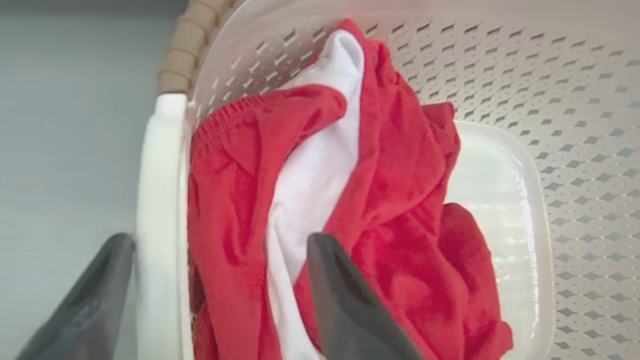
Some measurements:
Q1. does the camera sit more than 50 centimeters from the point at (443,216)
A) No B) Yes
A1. A) No

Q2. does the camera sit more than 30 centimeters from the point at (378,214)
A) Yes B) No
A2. B) No

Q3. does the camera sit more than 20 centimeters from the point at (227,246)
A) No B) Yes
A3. A) No

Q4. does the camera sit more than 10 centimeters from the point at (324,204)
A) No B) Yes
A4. B) Yes

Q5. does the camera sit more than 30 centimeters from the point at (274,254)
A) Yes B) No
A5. B) No

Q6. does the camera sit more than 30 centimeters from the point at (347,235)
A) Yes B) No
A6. B) No

